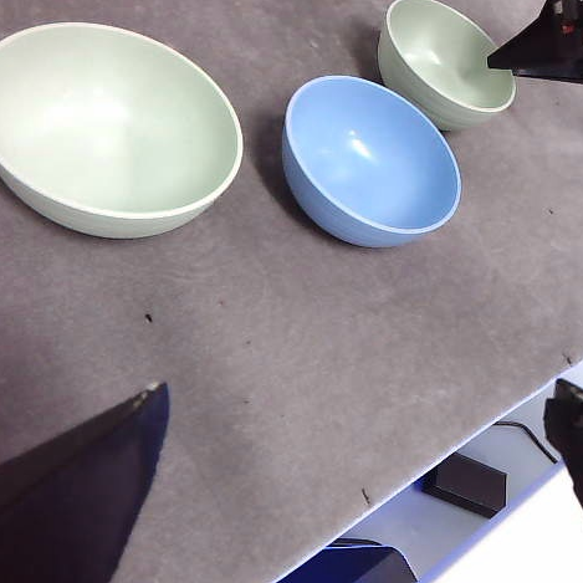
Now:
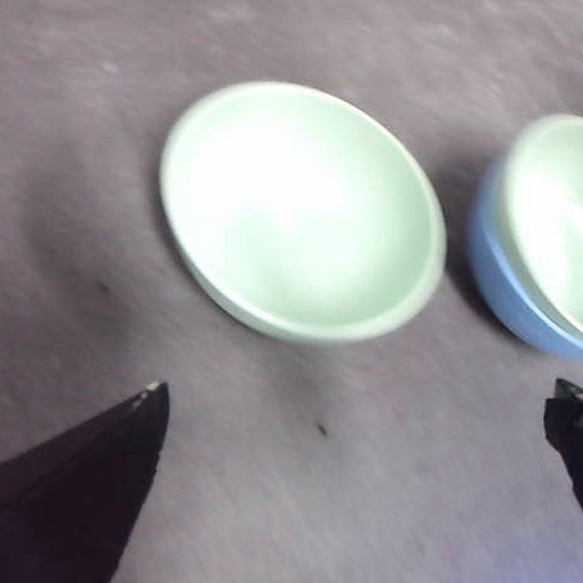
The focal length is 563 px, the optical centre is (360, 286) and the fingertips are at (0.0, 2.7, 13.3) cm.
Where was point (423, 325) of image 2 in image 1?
[247, 235]
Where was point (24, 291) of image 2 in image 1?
out of view
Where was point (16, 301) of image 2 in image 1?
out of view
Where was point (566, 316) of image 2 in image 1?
[363, 213]
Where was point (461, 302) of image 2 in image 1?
[283, 215]
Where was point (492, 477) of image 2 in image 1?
[313, 347]
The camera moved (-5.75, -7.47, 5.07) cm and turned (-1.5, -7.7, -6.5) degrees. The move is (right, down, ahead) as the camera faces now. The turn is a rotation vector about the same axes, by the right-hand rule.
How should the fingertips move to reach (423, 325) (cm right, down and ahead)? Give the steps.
Match in image 1: (247, 235)
Lens distortion: small
Corrected for the turn = (247, 235) rotated by (1.5, 7.7, 6.5) degrees = (331, 213)
Parallax in y = 213 - 325 = -112 px
Pixels from centre = 213 - 286 = -73 px
Depth = (focal length × move down - pixels from centre × move ahead) / parallax = (563 × (-7.47) - (-73) × 5.07) / (-112) = (-4205.61 - (-370.11)) / (-112) = -3835.5 / (-112) = 34.2 cm
Right of the camera = (x - centre x) × depth / focal length = (423 - 360) × 34.2 / 563 = 3.8 cm
Down from the camera = (y - centre y) × depth / focal length = (325 - 286) × 34.2 / 563 = 2.4 cm
From the fingertips = (right, down, depth) - fingertips = (3.8, 2.4, 34.2) - (0.0, 2.7, 13.3) = (3.8, -0.3, 20.9) cm
Between the fingers? no
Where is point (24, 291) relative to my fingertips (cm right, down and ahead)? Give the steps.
Match in image 1: out of view, so can't triangulate
Estimated depth ≈ 26.0 cm
Right of the camera = (x - centre x) × depth / focal length = (24 - 360) × 26.0 / 563 = -15.5 cm
Down from the camera = (y - centre y) × depth / focal length = (291 - 286) × 26.0 / 563 = 0.2 cm
From the fingertips = (right, down, depth) - fingertips = (-15.5, 0.2, 26.0) - (0.0, 2.7, 13.3) = (-15.5, -2.5, 12.7) cm
Between the fingers? no
